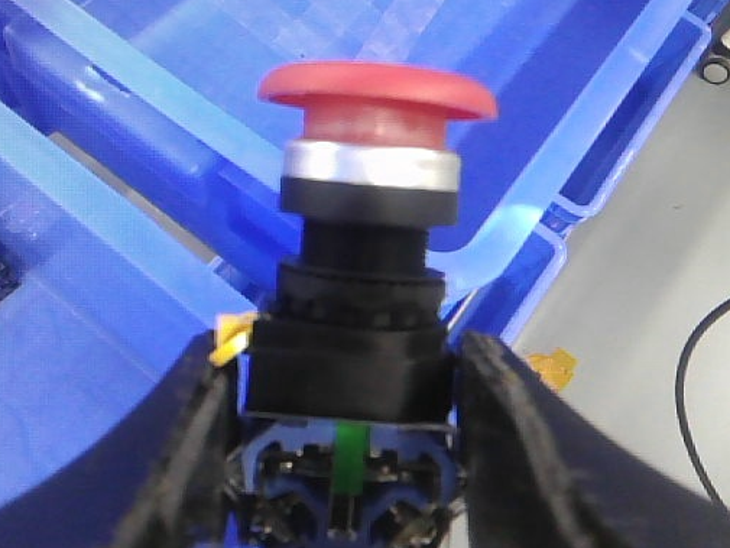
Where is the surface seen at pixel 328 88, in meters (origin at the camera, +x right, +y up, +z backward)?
(-0.005, 0.026, -0.100)

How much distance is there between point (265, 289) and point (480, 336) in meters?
0.256

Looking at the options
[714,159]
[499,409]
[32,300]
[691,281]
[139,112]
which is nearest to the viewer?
[499,409]

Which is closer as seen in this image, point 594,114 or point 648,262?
point 594,114

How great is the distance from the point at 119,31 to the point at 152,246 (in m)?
0.276

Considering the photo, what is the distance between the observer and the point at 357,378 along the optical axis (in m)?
0.108

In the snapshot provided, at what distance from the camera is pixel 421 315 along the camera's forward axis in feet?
0.370

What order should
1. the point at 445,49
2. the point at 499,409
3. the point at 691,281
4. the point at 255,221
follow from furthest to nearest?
the point at 691,281 > the point at 445,49 > the point at 255,221 > the point at 499,409

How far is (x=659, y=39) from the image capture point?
29.9 centimetres

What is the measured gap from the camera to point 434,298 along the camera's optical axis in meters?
0.114

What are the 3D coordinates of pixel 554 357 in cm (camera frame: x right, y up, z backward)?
(32.6, -14.3, -125.2)

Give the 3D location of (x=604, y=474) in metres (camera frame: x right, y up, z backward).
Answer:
(0.025, -0.021, -0.078)

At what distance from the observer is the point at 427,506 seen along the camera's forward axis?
0.111m

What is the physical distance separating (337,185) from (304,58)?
39.8cm

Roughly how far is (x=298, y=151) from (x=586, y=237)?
132.8cm

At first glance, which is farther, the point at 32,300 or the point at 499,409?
the point at 32,300

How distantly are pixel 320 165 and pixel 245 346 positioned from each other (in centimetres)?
3.1

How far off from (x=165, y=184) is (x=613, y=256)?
1.186 meters

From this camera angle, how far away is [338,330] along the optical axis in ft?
0.351

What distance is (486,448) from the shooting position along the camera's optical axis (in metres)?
0.101

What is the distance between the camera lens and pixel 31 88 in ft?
1.058

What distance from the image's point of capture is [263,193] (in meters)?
0.258

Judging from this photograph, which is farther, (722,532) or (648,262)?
(648,262)
